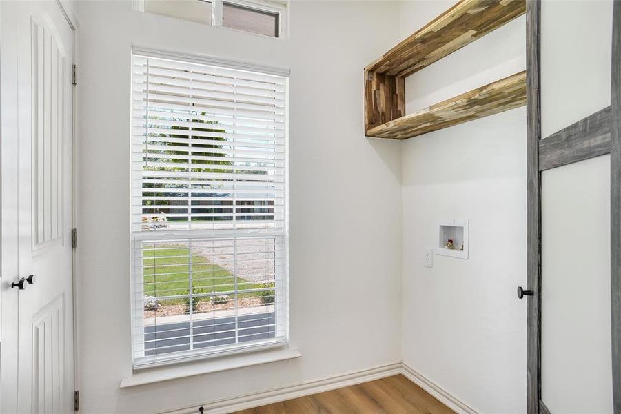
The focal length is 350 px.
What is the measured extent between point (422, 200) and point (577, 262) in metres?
1.48

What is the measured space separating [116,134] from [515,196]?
2.03 meters

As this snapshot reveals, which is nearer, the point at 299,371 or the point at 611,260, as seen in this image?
the point at 611,260

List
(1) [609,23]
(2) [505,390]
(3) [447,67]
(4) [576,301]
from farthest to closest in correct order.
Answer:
(3) [447,67] → (2) [505,390] → (4) [576,301] → (1) [609,23]

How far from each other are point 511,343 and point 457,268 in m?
0.46

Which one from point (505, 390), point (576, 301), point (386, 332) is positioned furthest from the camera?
point (386, 332)

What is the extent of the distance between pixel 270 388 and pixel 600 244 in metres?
1.93

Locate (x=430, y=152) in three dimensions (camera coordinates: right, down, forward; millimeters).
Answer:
(763, -344, 2211)

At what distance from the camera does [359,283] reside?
236 cm

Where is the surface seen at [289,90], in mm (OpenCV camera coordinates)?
(-129, -729, 2168)

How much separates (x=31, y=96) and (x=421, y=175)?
2.03 metres

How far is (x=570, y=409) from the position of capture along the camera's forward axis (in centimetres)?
85

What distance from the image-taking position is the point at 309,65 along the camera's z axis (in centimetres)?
221

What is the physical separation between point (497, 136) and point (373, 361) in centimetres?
164

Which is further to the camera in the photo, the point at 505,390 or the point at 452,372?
the point at 452,372

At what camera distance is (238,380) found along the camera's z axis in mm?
2041

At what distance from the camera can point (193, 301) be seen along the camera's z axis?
2004 millimetres

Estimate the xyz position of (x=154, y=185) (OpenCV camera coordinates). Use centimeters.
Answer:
(-87, -12, 193)

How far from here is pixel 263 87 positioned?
213 centimetres

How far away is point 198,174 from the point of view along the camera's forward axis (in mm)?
1977

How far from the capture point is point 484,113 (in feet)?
5.84

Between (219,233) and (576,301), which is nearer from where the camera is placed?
(576,301)

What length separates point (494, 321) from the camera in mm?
1797
